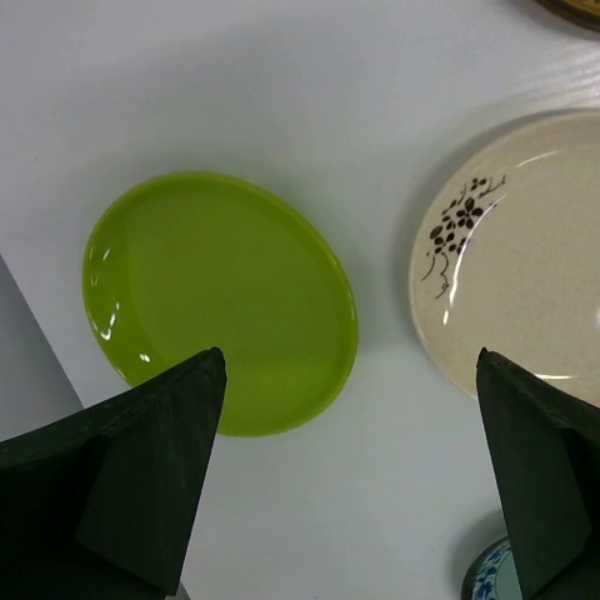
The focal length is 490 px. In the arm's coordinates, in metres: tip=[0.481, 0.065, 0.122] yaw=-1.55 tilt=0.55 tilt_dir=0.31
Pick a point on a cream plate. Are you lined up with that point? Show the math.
Cream plate: pixel (566, 250)
Spot straight below the gripper: (393, 268)
Offset right in the image ≈ 0.081 m
Offset up in the image ≈ 0.012 m
Image right, in the arm's axes = (cos(yaw), sin(yaw)) = (cos(-1.55), sin(-1.55)) = (0.021, -1.000)
Image up, in the arm's axes = (-sin(yaw), cos(yaw)) = (1.000, 0.021)
Move = offset right · image right + offset up · image up = 0.081 · (0.021, -1.000) + 0.012 · (1.000, 0.021) = (0.014, -0.081) m
Target = tip + move = (0.481, 0.065) + (0.014, -0.081) = (0.495, -0.016) m
Distance to move = √(0.014² + (-0.081)²) = 0.082 m
Lined up (within 0.02 m)? 0.082 ≥ 0.02, so no
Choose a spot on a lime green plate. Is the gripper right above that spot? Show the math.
Lime green plate: pixel (216, 294)
Spot straight below the gripper: (393, 268)
Offset right in the image ≈ -0.094 m
Offset up in the image ≈ -0.016 m
Image right, in the arm's axes = (cos(yaw), sin(yaw)) = (cos(-1.55), sin(-1.55)) = (0.021, -1.000)
Image up, in the arm's axes = (-sin(yaw), cos(yaw)) = (1.000, 0.021)
Move = offset right · image right + offset up · image up = -0.094 · (0.021, -1.000) + (-0.016) · (1.000, 0.021) = (-0.018, 0.094) m
Target = tip + move = (0.481, 0.065) + (-0.018, 0.094) = (0.463, 0.159) m
Distance to move = √((-0.018)² + 0.094²) = 0.096 m
Lined up (within 0.02 m)? 0.096 ≥ 0.02, so no
